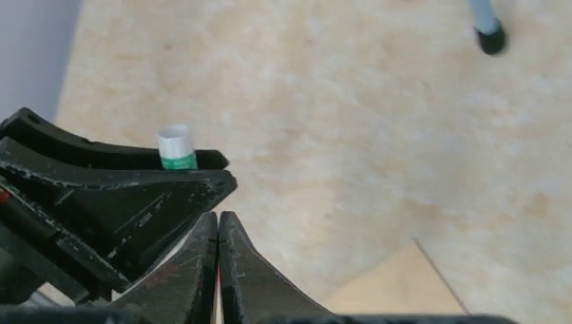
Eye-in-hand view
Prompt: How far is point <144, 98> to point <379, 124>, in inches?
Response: about 13.0 inches

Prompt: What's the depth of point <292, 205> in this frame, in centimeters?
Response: about 45.4 centimeters

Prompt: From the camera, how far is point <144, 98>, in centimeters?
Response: about 59.7 centimeters

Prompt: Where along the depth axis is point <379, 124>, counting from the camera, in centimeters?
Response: about 41.8 centimeters

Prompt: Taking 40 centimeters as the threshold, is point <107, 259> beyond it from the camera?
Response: no

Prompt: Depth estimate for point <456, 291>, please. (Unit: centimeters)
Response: about 36.6 centimeters

